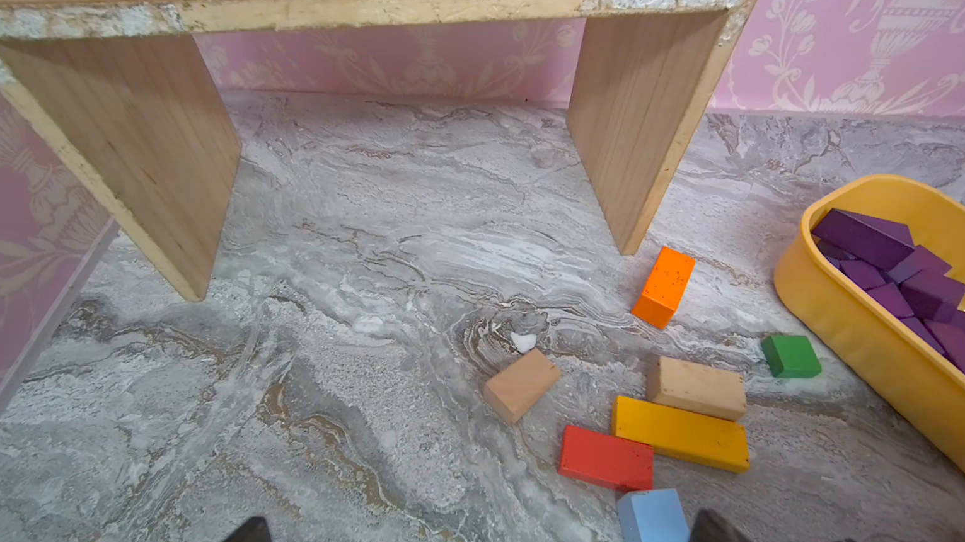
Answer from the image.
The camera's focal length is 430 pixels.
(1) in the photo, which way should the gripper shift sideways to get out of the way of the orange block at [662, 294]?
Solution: Left
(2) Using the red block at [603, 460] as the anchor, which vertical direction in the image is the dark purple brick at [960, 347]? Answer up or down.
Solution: Up
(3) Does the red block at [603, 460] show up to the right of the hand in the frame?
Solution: Yes
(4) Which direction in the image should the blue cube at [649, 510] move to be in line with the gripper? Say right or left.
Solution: Left
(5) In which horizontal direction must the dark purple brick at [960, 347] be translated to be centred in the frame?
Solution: Left
